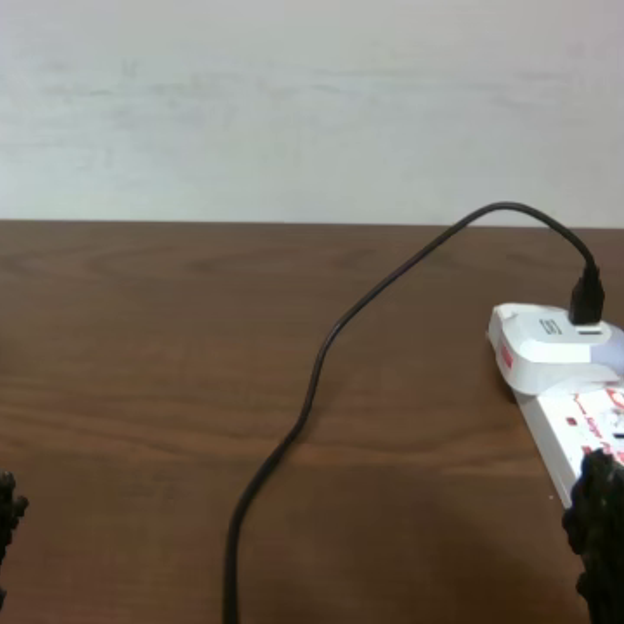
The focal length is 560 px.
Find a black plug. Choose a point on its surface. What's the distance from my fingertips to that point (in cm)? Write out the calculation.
Where the fingertips would meet: pixel (278, 515), depth ≈ 9.5 cm
Black plug: pixel (586, 302), depth ≈ 32.6 cm
Forward = object depth - fingertip depth = 32.6 - 9.5 = 23.1 cm
Right of the fingertips ≈ 17.9 cm
Down from the fingertips ≈ -3.9 cm
Total distance = √(forward² + right² + down²) = √(23.1² + 17.9² + (-3.9)²) = 29.5 cm
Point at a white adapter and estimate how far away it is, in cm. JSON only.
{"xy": [564, 363], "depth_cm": 32.0}
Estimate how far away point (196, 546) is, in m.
0.28
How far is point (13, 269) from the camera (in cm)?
54.1
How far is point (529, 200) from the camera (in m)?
0.59
